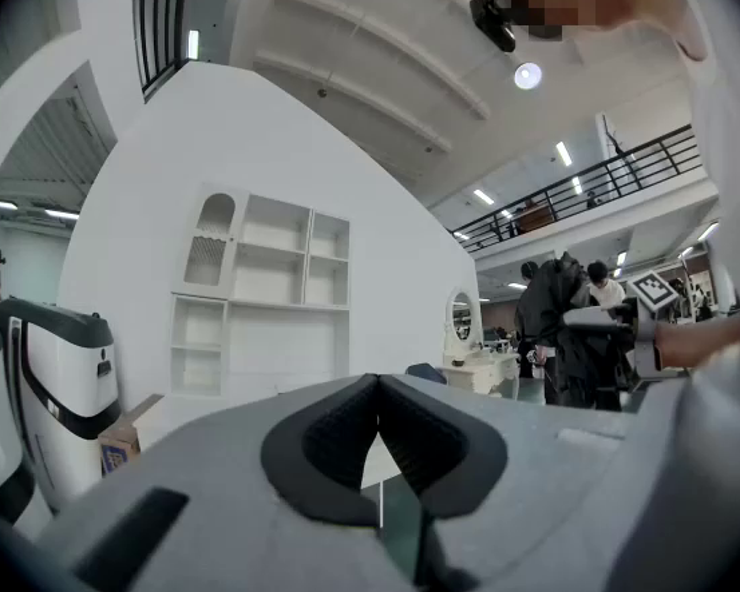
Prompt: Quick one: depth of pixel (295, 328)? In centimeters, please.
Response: 133.1 centimeters

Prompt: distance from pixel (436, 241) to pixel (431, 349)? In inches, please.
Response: 49.3 inches

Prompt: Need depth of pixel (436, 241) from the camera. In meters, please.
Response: 2.283 meters

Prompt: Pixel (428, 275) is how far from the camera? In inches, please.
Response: 82.8 inches

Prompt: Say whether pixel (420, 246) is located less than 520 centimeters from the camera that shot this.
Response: Yes

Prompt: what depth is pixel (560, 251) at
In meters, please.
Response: 3.104 meters

